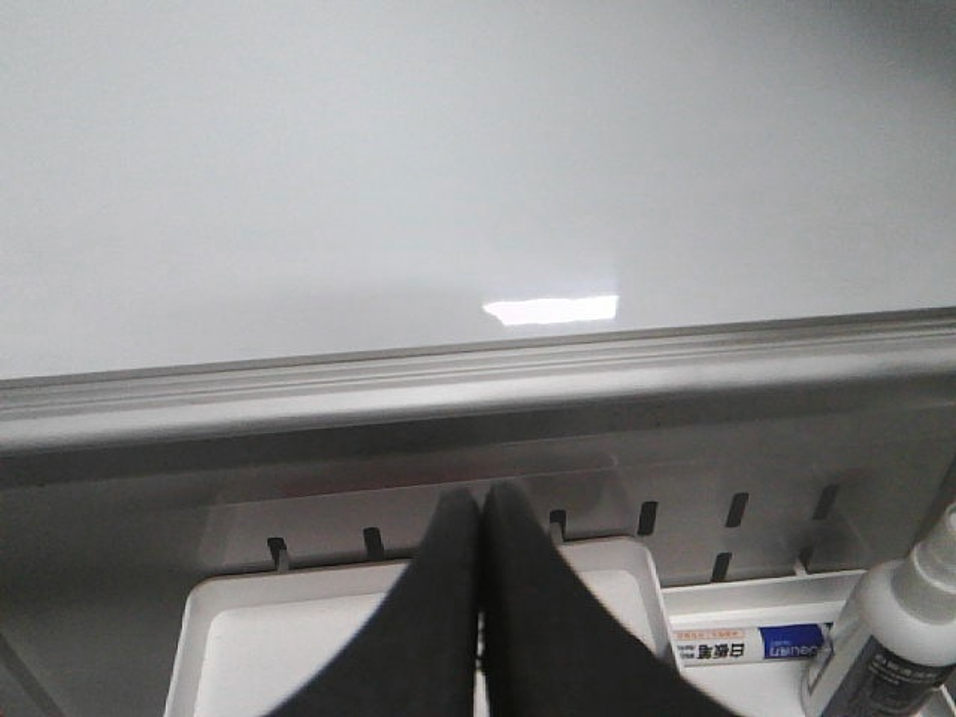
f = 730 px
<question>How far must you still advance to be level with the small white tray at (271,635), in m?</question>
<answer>0.154 m along the approach axis.</answer>
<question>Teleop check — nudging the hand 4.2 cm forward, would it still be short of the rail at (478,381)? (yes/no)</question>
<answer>Yes.</answer>
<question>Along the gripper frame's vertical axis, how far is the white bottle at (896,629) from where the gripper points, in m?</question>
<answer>The up/down move of the end effector in its own frame that lines it up with the white bottle at (896,629) is 0.117 m down.</answer>
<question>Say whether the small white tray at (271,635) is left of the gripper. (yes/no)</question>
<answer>Yes.</answer>
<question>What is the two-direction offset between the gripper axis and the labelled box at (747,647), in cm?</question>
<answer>Move the gripper 12.5 cm right and 18.2 cm down.</answer>
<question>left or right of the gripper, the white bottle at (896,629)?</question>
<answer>That's right.</answer>
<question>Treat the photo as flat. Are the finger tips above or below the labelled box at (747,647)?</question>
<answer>In the photo, the finger tips are above the labelled box at (747,647).</answer>
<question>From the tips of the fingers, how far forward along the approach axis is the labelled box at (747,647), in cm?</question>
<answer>17.1 cm or so.</answer>
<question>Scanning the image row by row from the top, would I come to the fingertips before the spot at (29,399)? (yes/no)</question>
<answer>No.</answer>
